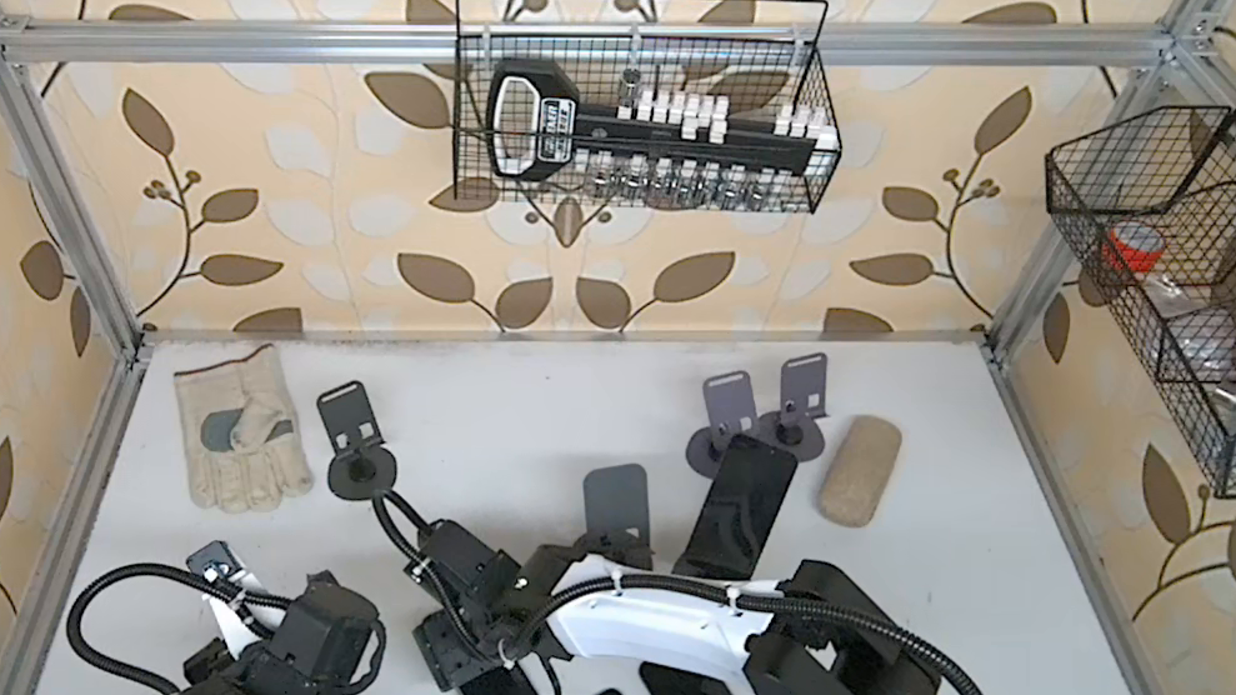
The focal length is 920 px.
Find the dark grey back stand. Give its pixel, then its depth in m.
(363, 466), 1.097 m
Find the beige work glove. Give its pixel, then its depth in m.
(238, 419), 1.127 m
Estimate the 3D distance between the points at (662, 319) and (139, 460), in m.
0.692
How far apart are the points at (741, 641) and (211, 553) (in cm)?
40.3
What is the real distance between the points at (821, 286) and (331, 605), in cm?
83.3
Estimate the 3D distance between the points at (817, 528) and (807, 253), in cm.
35.4
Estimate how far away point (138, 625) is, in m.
0.726
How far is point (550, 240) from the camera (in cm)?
114.5
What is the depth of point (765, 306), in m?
1.231
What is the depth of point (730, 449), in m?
0.914
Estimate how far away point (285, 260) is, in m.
1.176
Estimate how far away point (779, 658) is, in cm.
52.9
